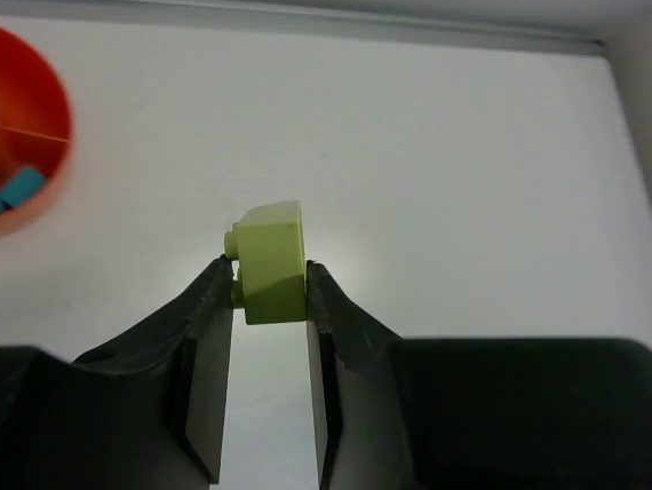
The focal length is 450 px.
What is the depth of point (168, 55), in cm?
45.9
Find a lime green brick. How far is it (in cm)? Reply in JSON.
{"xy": [267, 240], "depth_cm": 14.2}
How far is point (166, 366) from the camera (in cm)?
6.7
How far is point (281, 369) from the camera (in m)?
0.443
